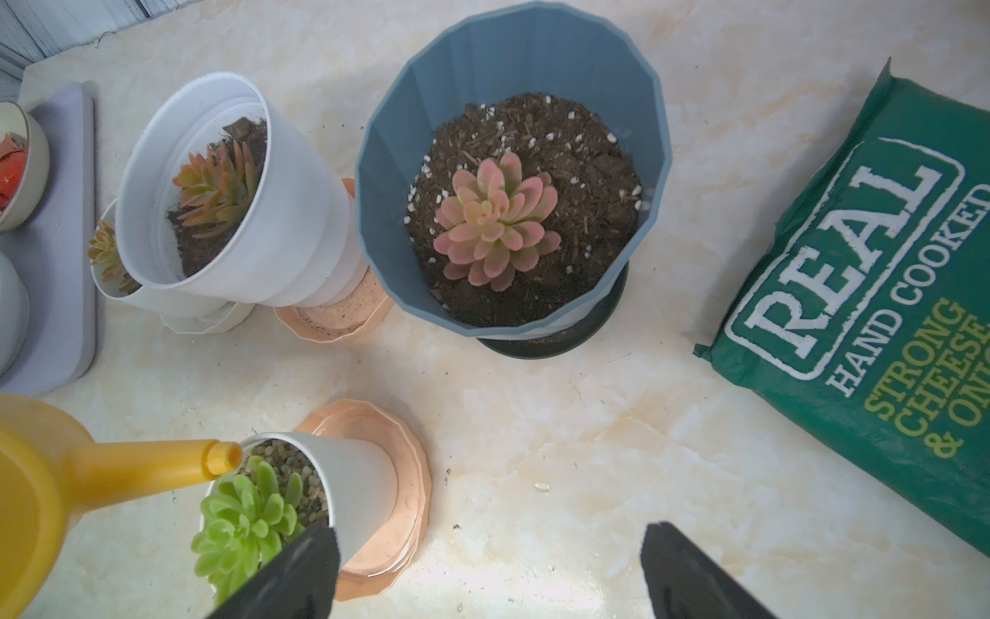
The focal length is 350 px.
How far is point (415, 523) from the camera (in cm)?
25.6
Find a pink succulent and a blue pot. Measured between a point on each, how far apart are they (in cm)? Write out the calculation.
Pink succulent: at (496, 239), depth ≈ 16.8 cm
Blue pot: at (562, 52), depth ≈ 15.6 cm
Difference in the image plane ≈ 8.1 cm
Depth difference = 16.8 − 15.6 = 1.2 cm
Total distance = √(difference in the image plane² + depth difference²) = √(8.1² + 1.2²) = 8.2 cm
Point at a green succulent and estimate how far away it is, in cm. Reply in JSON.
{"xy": [249, 517], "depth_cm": 17.3}
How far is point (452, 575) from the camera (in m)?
0.249
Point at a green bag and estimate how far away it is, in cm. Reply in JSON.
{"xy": [854, 334], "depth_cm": 18.2}
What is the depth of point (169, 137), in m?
0.228
